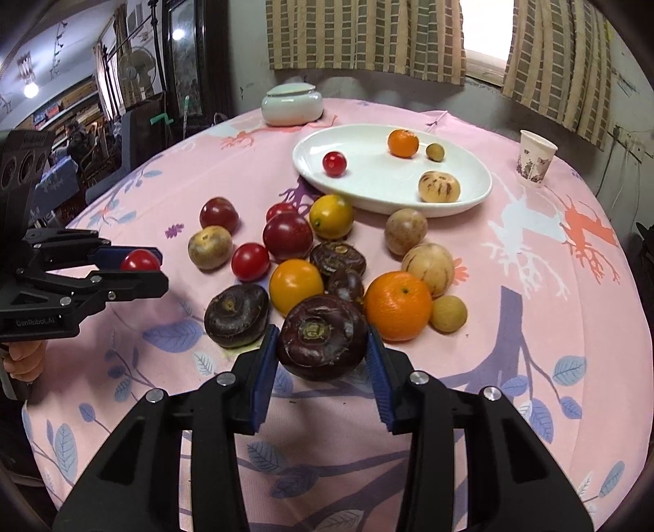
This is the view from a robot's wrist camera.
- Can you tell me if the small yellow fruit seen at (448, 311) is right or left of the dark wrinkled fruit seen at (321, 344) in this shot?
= right
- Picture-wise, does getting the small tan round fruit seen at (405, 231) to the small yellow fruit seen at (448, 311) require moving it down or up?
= down
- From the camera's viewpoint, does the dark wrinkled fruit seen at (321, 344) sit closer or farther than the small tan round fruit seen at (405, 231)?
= closer
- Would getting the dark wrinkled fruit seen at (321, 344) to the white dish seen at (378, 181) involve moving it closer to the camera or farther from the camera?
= farther
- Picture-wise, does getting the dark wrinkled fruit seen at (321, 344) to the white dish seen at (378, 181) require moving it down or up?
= up
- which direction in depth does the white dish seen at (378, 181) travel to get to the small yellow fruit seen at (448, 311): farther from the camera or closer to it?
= closer
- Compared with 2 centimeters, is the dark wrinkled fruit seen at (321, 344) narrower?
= No
